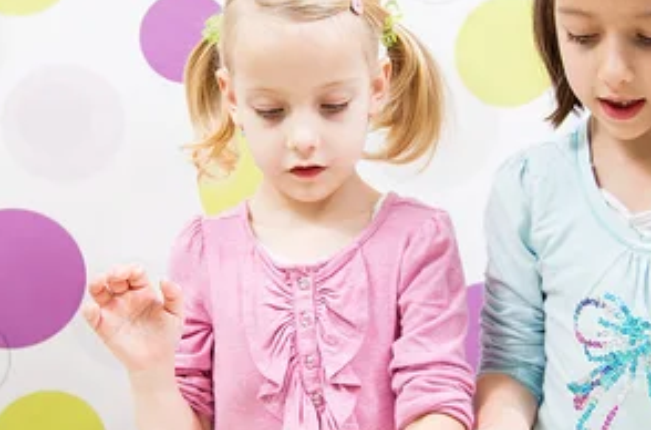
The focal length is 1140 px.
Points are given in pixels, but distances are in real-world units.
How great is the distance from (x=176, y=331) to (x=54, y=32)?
442mm

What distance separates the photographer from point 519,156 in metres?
1.04

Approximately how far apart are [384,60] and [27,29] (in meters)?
0.42

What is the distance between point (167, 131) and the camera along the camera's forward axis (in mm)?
1217

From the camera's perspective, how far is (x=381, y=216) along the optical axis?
99cm

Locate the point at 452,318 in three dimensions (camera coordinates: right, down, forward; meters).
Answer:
(0.11, 0.09, 0.96)

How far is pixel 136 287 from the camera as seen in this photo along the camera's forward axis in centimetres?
85

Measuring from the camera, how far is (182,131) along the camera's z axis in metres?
1.22

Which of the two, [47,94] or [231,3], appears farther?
[47,94]

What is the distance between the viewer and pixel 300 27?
0.90 meters

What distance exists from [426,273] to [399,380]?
0.09m

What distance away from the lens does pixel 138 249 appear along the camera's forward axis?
48.4 inches

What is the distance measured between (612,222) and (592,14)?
0.60 feet

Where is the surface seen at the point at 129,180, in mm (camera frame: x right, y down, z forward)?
(-209, -36, 1221)

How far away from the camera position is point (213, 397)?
3.35 ft

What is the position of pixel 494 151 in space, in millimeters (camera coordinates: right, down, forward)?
(186, -69, 1255)

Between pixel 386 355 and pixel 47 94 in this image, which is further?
pixel 47 94

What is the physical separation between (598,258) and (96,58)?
566mm

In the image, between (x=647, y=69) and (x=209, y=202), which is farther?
(x=209, y=202)

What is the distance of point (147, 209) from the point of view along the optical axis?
4.02 feet

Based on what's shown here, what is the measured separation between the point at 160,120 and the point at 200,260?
0.82ft
